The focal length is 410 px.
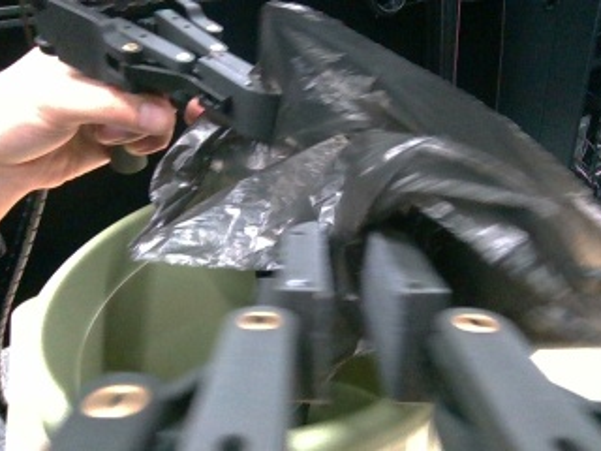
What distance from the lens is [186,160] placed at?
199mm

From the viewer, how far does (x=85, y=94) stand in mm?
207

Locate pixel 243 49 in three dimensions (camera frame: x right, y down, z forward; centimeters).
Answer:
(-15.9, -48.9, 113.5)

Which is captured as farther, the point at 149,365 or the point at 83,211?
the point at 83,211

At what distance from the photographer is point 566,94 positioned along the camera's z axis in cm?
135.6

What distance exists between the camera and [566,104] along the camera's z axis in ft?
4.486

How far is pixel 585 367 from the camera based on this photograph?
13.59 inches

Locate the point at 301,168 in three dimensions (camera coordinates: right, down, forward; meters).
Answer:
(0.000, -0.017, 0.123)

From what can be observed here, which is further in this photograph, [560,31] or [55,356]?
[560,31]

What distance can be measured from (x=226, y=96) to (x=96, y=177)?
108.4 centimetres

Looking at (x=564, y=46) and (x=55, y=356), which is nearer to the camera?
(x=55, y=356)

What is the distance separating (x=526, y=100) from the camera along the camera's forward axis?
1424 mm

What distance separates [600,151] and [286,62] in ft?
6.411

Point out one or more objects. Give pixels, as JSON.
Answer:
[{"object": "bag", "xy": [322, 81]}]

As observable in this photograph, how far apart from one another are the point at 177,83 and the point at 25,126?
0.096 m

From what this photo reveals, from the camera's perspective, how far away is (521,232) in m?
0.084

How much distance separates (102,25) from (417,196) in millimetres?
172

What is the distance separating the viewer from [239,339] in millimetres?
64
